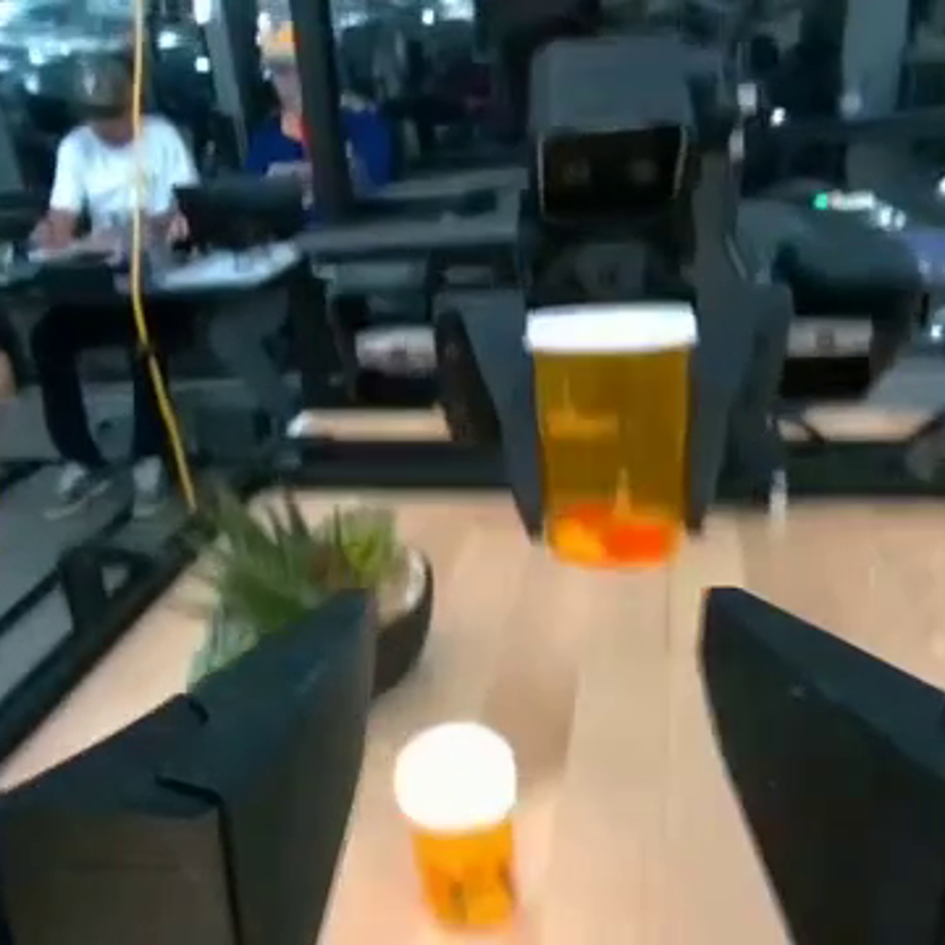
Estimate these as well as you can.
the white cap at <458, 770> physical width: 4.5 cm
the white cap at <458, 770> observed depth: 31.9 cm
